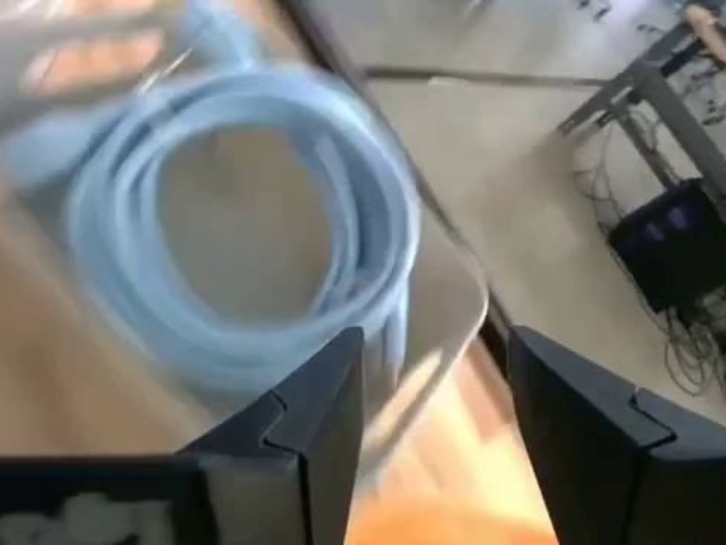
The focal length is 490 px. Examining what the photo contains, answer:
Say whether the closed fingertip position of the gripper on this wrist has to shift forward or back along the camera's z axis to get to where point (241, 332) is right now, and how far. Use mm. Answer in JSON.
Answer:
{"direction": "forward", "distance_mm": 90}

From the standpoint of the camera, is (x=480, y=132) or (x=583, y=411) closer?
(x=583, y=411)

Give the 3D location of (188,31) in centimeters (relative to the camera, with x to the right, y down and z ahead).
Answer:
(-7.1, -9.9, 20.6)

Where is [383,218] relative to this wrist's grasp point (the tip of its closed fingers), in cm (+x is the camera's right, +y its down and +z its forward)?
(-1.0, -4.0, 9.6)

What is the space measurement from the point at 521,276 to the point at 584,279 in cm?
44.8

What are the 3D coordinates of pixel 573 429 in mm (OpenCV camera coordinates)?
(33, 24, 73)

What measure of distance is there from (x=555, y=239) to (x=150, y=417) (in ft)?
7.406

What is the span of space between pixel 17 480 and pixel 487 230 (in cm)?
203.7

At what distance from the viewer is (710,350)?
256.7 centimetres

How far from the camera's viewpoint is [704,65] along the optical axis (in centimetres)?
243.7

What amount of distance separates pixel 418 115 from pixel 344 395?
2.155 metres

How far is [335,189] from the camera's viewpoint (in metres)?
0.209

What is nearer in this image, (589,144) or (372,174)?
(372,174)

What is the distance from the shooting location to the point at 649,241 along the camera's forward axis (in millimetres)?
2309

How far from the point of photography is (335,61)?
0.363m

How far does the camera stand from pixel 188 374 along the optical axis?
0.179 m

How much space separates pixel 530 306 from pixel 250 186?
1.781 m

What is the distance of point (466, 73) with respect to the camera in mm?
2522

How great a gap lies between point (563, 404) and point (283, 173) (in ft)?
0.804

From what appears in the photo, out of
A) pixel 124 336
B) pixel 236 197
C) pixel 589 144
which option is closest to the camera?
pixel 124 336

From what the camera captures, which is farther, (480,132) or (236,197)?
(480,132)

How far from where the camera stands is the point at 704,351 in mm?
2513

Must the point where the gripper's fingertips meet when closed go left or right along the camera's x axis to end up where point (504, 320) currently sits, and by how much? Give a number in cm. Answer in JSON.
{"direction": "right", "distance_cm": 7.6}

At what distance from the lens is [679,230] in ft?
7.211

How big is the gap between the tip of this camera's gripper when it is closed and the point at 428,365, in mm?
108

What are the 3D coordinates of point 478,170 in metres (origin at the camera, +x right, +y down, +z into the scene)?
(0.520, -0.456, 2.159)

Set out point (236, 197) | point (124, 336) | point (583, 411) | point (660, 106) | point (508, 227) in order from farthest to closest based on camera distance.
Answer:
1. point (660, 106)
2. point (508, 227)
3. point (236, 197)
4. point (124, 336)
5. point (583, 411)
